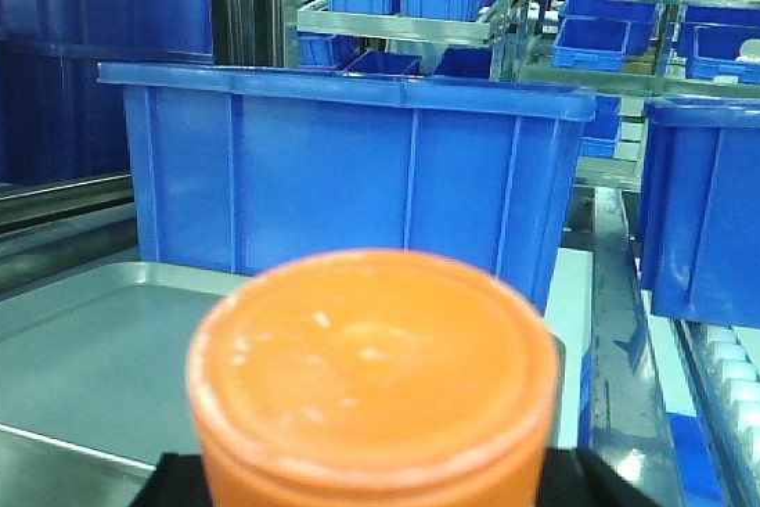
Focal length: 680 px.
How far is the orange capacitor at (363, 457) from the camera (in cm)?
8.0
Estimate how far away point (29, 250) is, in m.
0.570
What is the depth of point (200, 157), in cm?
50.2
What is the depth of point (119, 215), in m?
0.679
